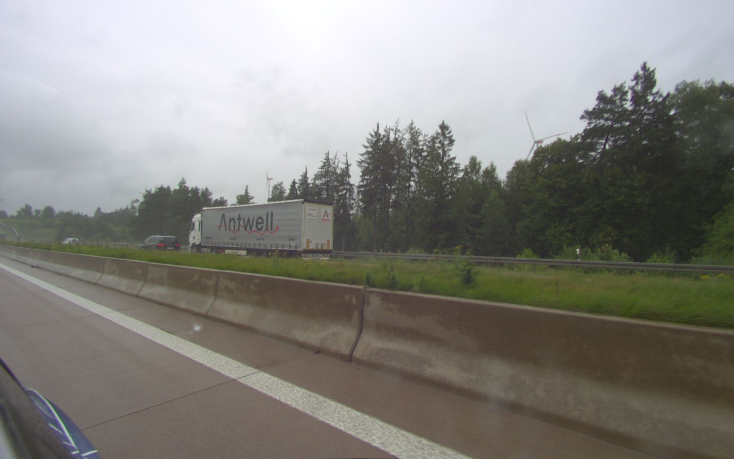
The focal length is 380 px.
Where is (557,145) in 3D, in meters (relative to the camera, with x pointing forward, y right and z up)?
(50.65, 26.00, 10.70)

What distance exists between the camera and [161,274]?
851 cm

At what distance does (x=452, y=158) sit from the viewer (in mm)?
54036

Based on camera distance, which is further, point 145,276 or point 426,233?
point 426,233

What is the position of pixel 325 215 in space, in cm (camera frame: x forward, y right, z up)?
(2260, -214, 75)

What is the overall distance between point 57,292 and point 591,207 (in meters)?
48.8

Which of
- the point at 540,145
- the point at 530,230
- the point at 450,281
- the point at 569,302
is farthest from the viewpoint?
the point at 540,145

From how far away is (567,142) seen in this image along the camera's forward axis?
46.9m

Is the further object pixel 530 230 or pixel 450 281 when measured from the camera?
pixel 530 230

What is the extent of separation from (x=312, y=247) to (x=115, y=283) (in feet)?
43.4

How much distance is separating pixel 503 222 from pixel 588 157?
1310cm

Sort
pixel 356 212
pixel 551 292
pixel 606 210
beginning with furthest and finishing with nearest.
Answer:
pixel 606 210 > pixel 356 212 > pixel 551 292

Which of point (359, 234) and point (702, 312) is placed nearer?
point (702, 312)

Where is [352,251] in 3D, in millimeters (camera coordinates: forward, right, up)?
(22143, -535, -1321)

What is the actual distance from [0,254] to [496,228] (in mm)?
51558

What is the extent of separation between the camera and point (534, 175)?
2103 inches

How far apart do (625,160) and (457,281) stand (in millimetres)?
48851

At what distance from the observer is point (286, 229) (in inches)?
974

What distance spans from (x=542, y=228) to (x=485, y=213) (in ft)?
33.4

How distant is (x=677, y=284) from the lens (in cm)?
373

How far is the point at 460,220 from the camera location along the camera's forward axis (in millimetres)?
58612

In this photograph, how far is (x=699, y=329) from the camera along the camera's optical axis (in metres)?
2.51

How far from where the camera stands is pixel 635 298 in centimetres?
297
